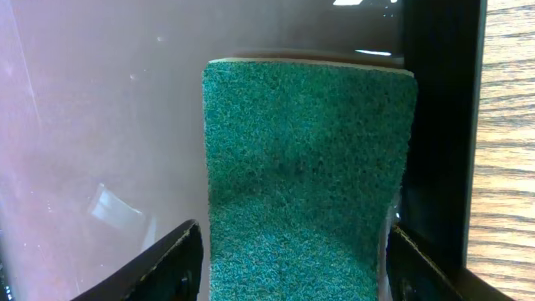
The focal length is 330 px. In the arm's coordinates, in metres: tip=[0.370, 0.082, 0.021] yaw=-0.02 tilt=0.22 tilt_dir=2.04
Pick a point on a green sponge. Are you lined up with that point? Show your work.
Green sponge: pixel (308, 119)
Going straight down, the gripper lands at: (292, 238)
Offset right in the image ≈ 0.003 m
Offset up in the image ≈ 0.036 m
Image right, in the arm's axes = (cos(yaw), sin(yaw)) = (cos(-0.02), sin(-0.02)) = (1.000, -0.020)
Image up, in the arm's axes = (-sin(yaw), cos(yaw)) = (0.020, 1.000)
Move = offset right × image right + offset up × image up = 0.003 × (1.000, -0.020) + 0.036 × (0.020, 1.000) = (0.004, 0.036) m
Target = tip + move = (0.370, 0.082) + (0.004, 0.036) = (0.374, 0.118) m
Distance to move = √(0.004² + 0.036²) = 0.036 m
Lined up (within 0.02 m)? 0.036 ≥ 0.02, so no
